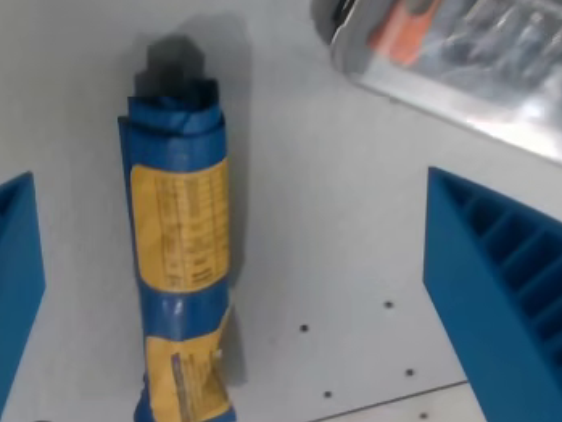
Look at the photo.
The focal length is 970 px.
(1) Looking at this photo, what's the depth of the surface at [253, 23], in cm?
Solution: 33.8 centimeters
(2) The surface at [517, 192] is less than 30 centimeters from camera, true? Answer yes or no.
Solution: no
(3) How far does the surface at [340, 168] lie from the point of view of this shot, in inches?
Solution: 14.5 inches
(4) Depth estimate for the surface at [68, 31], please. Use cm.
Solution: 33.4 centimeters
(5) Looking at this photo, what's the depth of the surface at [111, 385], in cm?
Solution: 41.0 centimeters
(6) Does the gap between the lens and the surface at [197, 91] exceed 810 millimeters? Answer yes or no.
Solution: no
